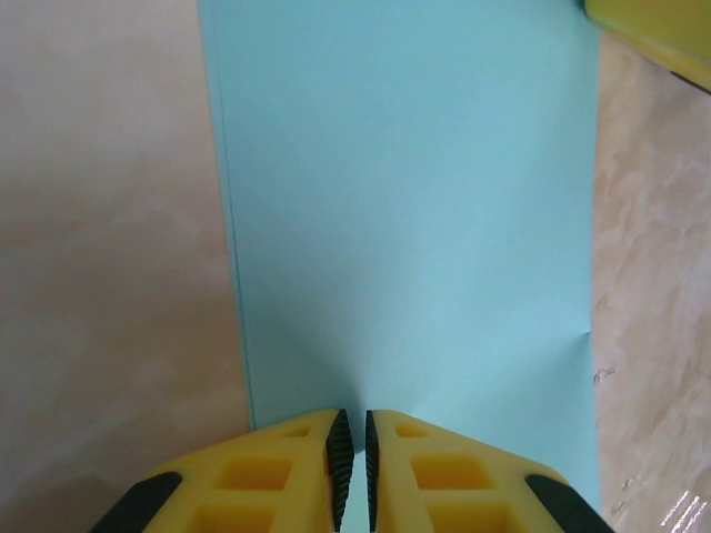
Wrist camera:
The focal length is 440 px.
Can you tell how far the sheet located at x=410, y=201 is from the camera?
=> 0.089 meters
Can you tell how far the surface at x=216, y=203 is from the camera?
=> 0.069 meters
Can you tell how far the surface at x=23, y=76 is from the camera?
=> 0.054 meters
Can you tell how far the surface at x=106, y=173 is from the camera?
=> 0.060 meters
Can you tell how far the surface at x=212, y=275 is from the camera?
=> 0.071 meters
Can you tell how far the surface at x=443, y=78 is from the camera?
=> 0.086 meters
